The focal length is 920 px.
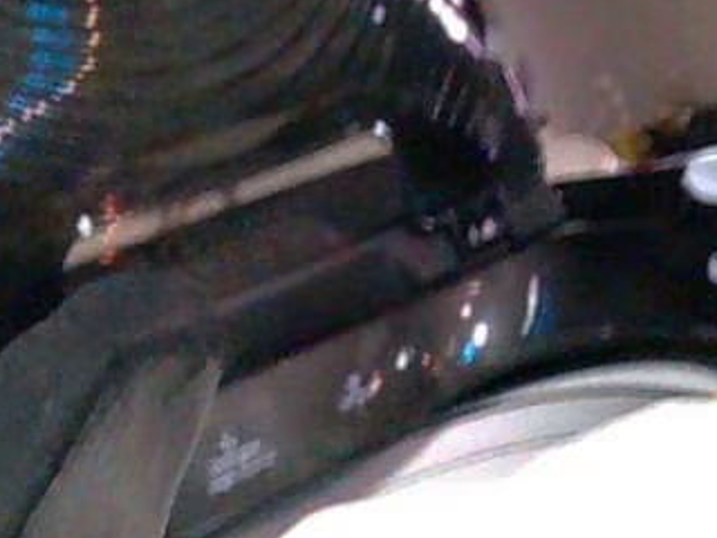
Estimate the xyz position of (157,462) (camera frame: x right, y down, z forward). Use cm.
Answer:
(-1.8, 1.8, 8.7)

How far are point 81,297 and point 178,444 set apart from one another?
0.058 ft

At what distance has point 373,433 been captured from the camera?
645mm

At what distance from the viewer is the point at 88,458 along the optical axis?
0.230ft

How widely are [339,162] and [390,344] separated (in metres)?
0.136

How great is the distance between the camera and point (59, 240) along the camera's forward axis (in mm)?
521

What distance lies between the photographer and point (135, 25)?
1.775ft

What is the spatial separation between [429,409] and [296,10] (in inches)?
11.60

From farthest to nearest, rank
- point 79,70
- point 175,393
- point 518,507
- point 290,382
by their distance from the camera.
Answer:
point 290,382 → point 79,70 → point 518,507 → point 175,393

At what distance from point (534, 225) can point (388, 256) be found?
4.75 inches

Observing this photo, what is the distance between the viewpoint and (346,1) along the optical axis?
1.916ft

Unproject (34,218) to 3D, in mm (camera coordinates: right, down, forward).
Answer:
(-177, -28, 515)

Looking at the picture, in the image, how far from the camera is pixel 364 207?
0.647 metres

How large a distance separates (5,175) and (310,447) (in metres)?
0.262

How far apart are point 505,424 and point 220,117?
0.309 m

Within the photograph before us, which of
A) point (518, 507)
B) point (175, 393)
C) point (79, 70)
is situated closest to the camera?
point (175, 393)

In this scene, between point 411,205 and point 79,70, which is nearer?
point 79,70

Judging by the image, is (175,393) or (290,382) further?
(290,382)

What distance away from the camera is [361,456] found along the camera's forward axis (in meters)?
0.645

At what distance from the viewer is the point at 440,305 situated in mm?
662

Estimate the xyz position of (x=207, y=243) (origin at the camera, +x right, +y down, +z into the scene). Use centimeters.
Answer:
(-9.5, -1.6, 58.9)

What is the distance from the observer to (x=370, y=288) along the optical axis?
639mm
